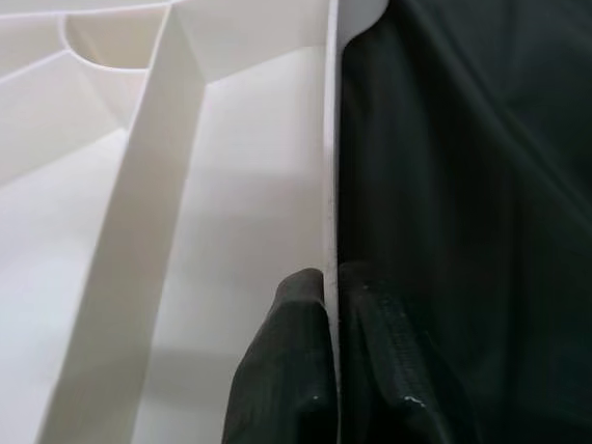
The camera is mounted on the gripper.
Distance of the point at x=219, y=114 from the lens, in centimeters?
19.3 cm
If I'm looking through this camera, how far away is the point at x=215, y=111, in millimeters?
194 mm
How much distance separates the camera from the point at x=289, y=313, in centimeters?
7.1 cm
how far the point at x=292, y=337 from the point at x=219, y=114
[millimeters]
148 mm
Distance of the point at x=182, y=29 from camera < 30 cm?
yes
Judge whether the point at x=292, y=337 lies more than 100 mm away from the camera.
no
